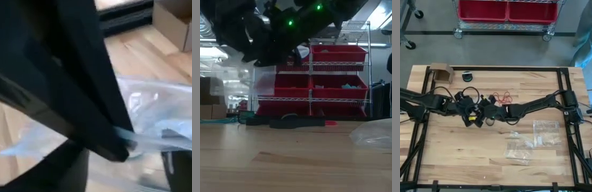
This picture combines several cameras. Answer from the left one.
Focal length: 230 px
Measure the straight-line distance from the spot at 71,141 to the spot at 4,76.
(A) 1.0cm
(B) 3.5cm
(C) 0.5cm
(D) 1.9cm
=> B
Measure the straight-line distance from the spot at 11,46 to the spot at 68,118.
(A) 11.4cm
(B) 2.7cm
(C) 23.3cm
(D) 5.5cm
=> B
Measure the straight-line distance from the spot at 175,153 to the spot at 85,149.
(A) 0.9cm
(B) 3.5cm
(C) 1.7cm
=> B
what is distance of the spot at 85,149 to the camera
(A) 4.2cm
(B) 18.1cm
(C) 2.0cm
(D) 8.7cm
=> D
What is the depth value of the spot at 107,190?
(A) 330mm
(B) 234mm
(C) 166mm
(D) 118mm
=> B
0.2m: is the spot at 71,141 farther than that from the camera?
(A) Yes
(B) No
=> B
